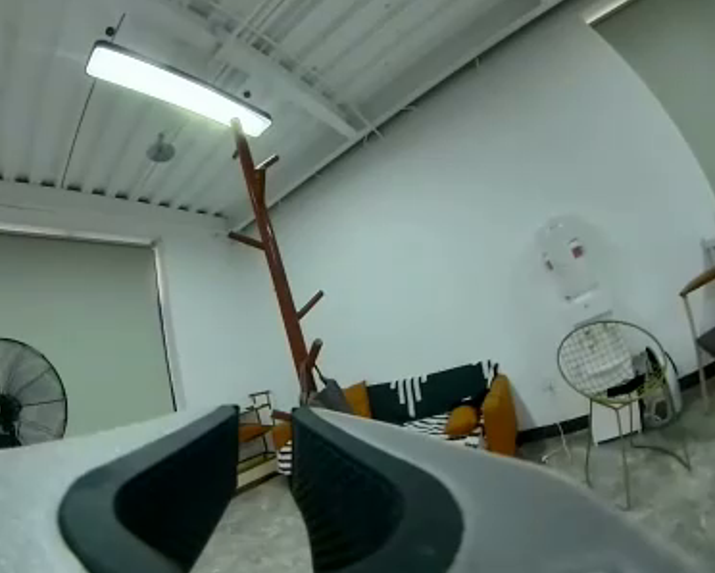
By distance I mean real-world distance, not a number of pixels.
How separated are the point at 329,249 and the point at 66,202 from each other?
247.9 cm

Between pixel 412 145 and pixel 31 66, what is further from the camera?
pixel 412 145

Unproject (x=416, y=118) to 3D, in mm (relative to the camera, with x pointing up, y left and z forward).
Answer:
(1375, -552, 2284)

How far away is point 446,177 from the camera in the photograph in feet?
7.190

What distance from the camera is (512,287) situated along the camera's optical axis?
6.542ft

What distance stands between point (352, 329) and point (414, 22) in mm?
2427

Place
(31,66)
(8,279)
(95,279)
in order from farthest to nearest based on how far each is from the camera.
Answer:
(95,279)
(8,279)
(31,66)

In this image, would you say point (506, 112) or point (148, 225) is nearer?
point (506, 112)

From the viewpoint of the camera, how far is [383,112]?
2.220m

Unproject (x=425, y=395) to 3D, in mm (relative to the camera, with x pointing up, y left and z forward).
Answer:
(-798, -527, 2182)

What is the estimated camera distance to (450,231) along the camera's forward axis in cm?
219.7

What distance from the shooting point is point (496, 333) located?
2041 millimetres

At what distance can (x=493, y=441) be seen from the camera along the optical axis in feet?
4.832

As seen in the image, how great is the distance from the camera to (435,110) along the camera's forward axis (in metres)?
2.198

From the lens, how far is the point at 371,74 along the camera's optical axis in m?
1.997

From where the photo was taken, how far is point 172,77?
1039 millimetres

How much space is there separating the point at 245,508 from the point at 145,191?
2884 millimetres

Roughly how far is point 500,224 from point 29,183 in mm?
3721

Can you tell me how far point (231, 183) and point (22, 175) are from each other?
1959 mm

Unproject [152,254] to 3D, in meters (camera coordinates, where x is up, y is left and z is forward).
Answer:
(0.316, 2.077, 2.469)

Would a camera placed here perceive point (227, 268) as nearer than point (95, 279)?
No

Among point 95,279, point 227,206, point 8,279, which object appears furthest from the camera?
point 227,206

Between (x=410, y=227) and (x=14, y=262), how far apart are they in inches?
130.48
